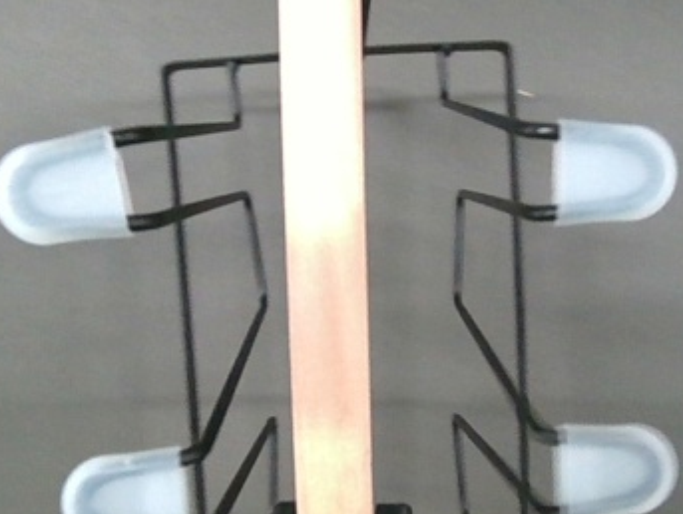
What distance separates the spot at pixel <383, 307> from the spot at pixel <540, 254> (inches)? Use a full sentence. Going straight from the spot at pixel <383, 307> to the spot at pixel <540, 254> covers 3.3in.
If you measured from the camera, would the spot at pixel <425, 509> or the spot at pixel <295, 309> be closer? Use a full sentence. Comparing the spot at pixel <425, 509> and the spot at pixel <295, 309>, the smaller distance from the camera belongs to the spot at pixel <295, 309>.
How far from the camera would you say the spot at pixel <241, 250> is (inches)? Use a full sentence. Looking through the camera, the spot at pixel <241, 250> is about 14.9in away.
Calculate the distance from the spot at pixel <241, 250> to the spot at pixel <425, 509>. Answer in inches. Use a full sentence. The real-world distance between the spot at pixel <241, 250> and the spot at pixel <425, 509> is approximately 6.5in.
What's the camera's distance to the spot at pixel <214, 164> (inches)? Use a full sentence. The z-distance from the camera to the spot at pixel <214, 164> is 14.6in.
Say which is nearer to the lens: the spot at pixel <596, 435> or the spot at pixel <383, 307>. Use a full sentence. For the spot at pixel <596, 435> versus the spot at pixel <383, 307>, closer to the camera is the spot at pixel <596, 435>.
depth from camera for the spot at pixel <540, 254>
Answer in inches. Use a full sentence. The camera sees the spot at pixel <540, 254> at a depth of 15.0in.
